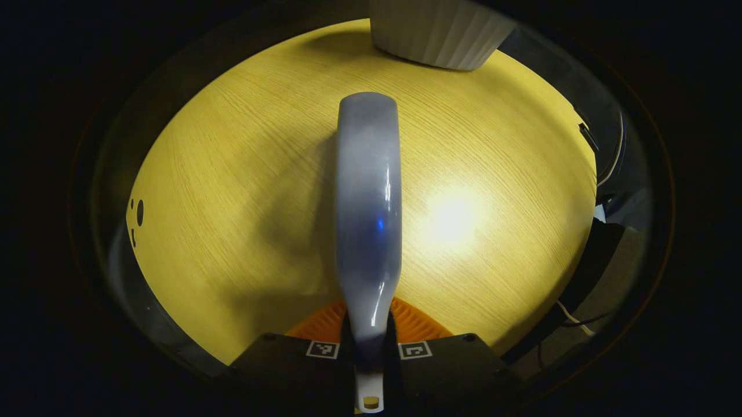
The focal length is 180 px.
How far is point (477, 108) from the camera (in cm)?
15.8
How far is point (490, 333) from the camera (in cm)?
15.3
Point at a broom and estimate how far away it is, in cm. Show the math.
Location: (368, 214)
Endpoints: (336, 253), (401, 253)
Size in pixels = 401 - 336 = 65 px
True size ≈ 3.5 cm
Distance from the camera = focal length · true size / size in pixels = 180 · 3.5 / 65 = 9.7 cm
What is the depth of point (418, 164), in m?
0.155
